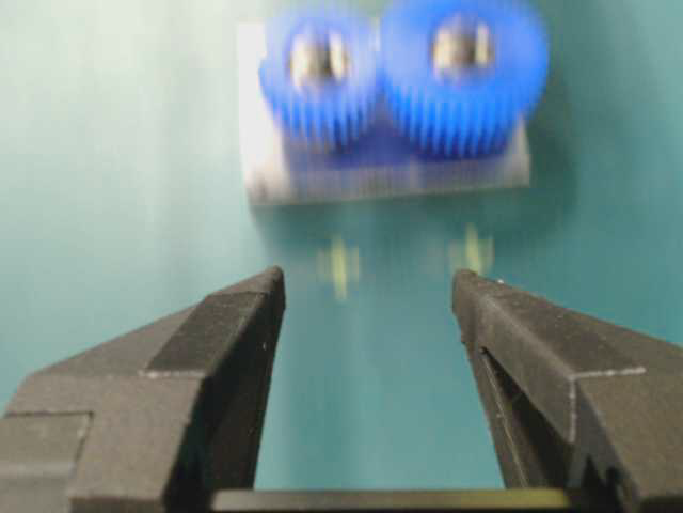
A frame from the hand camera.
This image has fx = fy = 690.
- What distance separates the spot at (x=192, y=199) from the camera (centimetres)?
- Roughly 36.7 cm.
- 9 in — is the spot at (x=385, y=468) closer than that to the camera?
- No
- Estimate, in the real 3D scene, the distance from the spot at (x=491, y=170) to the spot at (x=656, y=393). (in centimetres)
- 29.4 cm
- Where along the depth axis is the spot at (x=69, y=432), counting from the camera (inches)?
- Maybe 3.0 in.
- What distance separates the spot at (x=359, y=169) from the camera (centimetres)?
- 36.3 cm, roughly.
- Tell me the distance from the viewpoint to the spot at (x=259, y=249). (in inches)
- Somewhere near 14.1 in.
